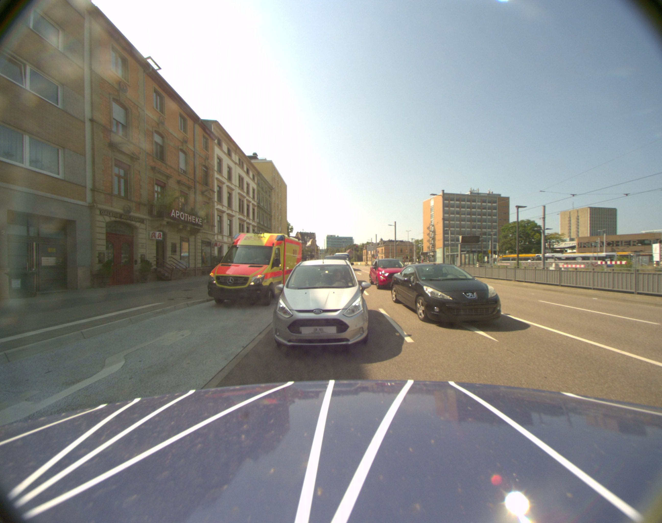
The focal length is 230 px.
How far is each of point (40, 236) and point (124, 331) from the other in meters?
11.2

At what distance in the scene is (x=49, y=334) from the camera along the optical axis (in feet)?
15.5

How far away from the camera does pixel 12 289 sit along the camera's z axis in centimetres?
875

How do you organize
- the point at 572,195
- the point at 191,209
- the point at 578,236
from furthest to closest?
the point at 578,236 > the point at 191,209 > the point at 572,195

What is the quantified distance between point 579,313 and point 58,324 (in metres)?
14.0

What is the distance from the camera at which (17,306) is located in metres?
8.09

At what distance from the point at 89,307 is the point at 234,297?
5340mm

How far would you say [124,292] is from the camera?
39.6 feet

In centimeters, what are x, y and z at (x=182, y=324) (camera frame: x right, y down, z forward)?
(-386, 155, 598)

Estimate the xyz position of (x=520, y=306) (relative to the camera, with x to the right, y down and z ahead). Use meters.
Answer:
(6.47, 1.44, 7.99)

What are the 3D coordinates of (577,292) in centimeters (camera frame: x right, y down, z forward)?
(1104, 127, 1047)

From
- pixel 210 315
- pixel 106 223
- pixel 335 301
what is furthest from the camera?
pixel 106 223

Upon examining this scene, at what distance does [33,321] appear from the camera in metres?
6.08

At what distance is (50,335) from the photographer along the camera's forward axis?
181 inches

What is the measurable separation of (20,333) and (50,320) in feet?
4.78

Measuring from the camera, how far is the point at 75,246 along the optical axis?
1198cm

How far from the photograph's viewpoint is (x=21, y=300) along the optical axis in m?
8.86

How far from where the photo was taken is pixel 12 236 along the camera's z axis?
1001cm

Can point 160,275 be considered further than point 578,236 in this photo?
No

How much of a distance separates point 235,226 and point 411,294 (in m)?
29.5

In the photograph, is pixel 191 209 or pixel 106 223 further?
pixel 191 209

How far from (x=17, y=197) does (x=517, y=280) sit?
25150 mm

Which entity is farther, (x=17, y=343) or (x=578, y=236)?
(x=578, y=236)
